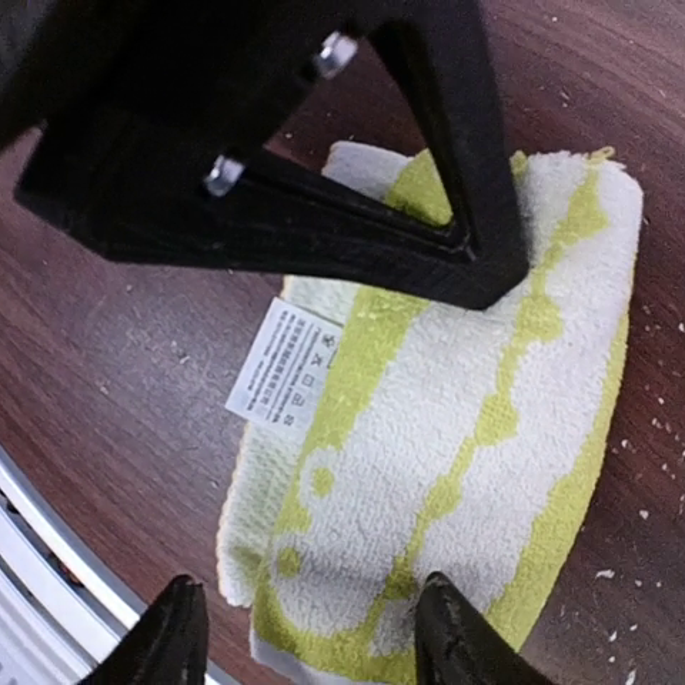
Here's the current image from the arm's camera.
What is the depth gap between the gripper fingertips and the towel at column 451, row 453, along the approach direction only, in inches? Answer in a sentence.
=> In the gripper's forward direction, the gap from the tips to the towel measures 0.5 inches.
Estimate the vertical offset, in the tool frame, from the end-effector axis to the white label. Measure in inches. Answer in a sentence.
=> From the hand camera's perspective, the white label is offset from the gripper centerline by 1.1 inches up.
Determine whether the towel is positioned to the right of the gripper in the frame.
=> yes
How far forward along the gripper's axis does the white label sit relative to the gripper's fingertips, in inches? Answer in a sentence.
=> The forward distance from the fingertips along the approach axis to the white label is 1.6 inches.
The white label sideways from the fingers: how far, in inches? Answer in a sentence.
=> The lateral move that lines the hand up with the white label is 0.3 inches left.
